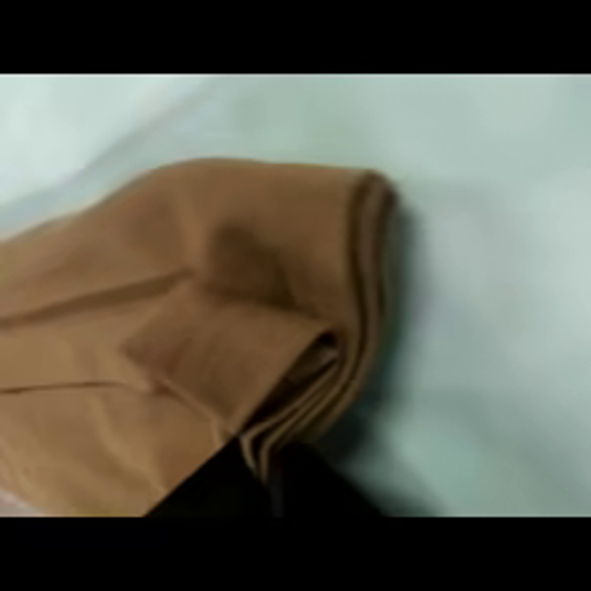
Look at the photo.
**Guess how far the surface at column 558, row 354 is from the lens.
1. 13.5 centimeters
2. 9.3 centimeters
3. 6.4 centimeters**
1.

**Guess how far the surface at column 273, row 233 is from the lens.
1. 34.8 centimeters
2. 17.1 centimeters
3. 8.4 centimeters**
2.

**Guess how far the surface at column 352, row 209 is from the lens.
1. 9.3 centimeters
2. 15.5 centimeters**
2.

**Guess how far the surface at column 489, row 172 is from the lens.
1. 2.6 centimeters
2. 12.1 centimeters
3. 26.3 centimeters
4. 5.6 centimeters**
2.

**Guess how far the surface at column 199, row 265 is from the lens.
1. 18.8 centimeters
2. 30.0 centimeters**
1.

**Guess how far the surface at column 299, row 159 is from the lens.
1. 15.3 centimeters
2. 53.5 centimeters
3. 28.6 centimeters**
1.

